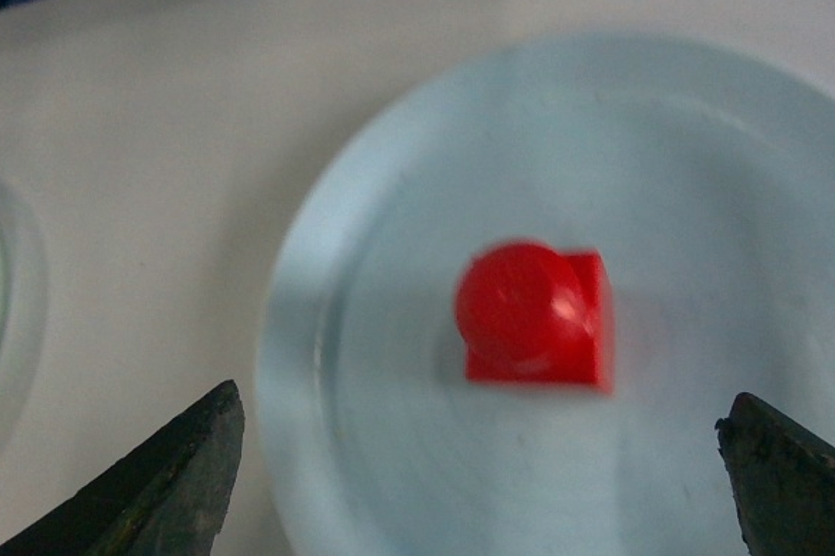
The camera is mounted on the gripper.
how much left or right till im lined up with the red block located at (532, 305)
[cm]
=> 1.2 centimetres right
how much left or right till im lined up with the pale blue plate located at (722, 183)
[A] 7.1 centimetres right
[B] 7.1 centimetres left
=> A
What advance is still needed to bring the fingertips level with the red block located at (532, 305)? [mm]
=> 22 millimetres
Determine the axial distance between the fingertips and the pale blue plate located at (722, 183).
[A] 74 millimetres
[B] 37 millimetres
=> A
